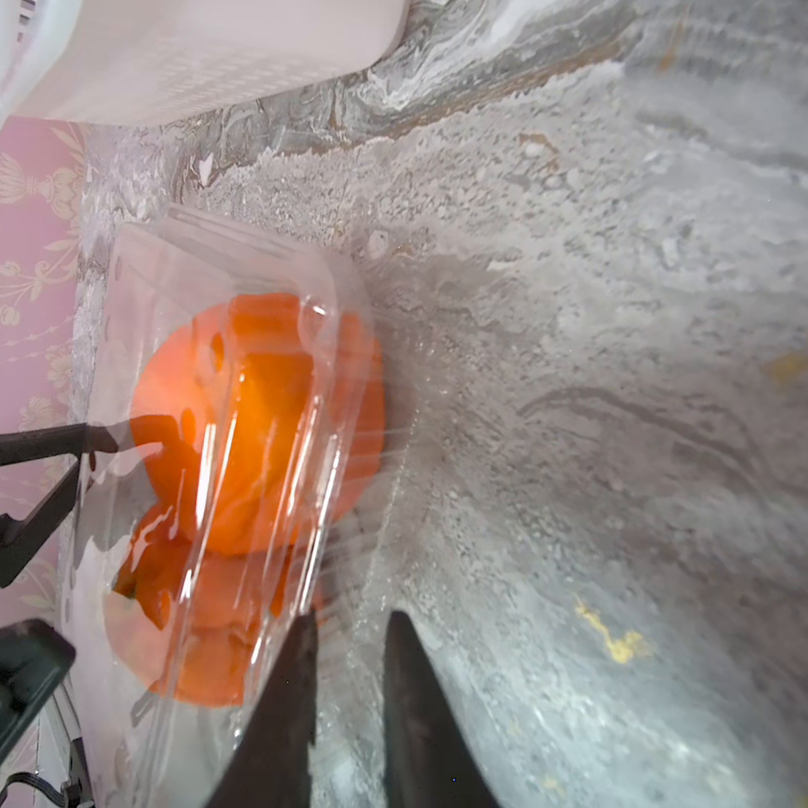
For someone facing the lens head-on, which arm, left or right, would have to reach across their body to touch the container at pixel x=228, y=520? left
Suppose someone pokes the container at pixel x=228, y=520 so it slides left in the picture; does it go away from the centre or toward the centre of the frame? away from the centre
